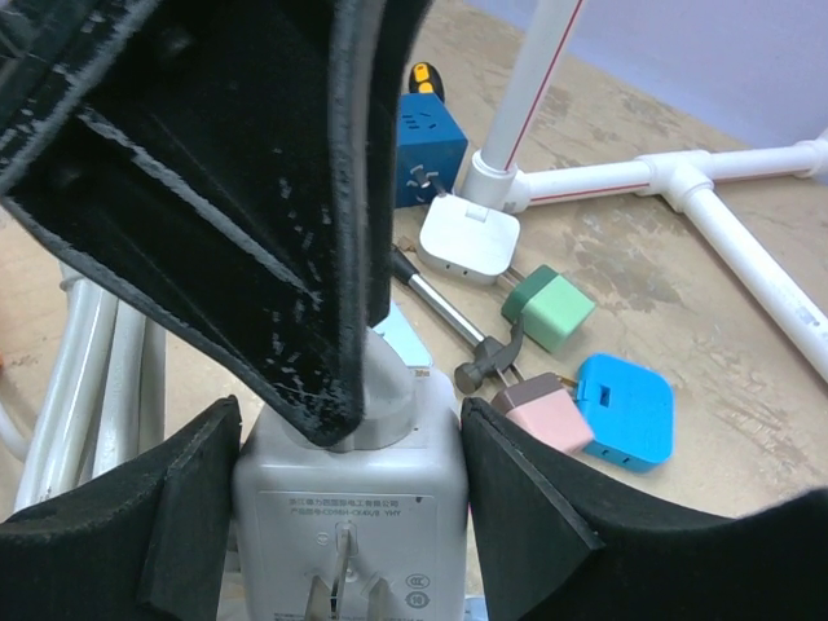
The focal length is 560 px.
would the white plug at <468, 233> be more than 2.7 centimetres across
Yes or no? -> Yes.
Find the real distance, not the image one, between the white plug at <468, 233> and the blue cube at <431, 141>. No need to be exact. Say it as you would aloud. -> Seven centimetres.
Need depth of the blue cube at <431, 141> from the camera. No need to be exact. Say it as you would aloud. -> Thirty-eight centimetres.
